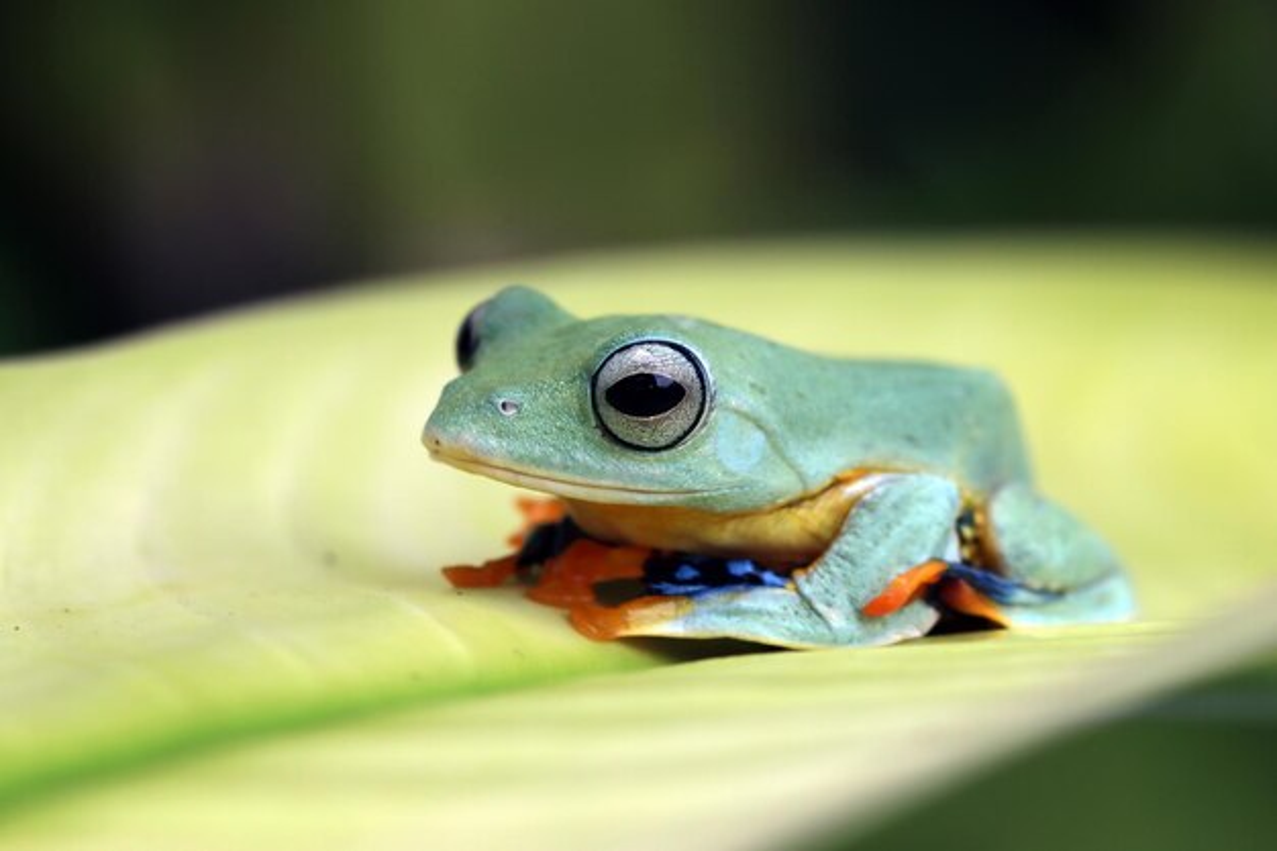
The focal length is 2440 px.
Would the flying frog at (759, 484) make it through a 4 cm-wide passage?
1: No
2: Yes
2
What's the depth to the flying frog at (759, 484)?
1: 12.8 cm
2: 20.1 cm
2
